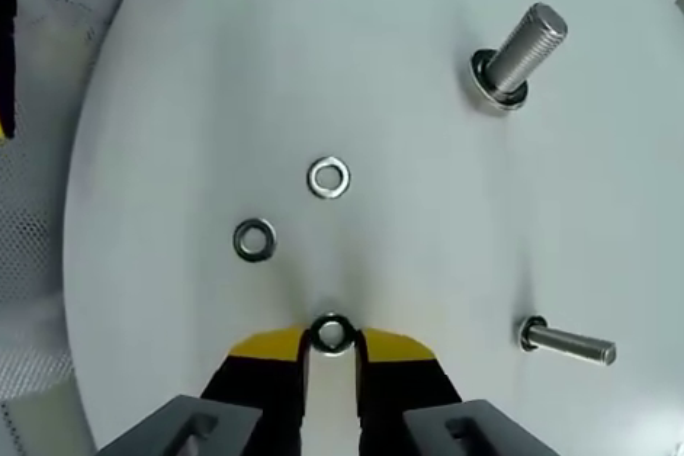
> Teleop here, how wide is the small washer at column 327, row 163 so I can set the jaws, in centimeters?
about 1.8 cm
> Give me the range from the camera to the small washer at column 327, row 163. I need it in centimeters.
about 13.3 cm
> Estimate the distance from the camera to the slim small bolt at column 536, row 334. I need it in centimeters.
about 10.5 cm
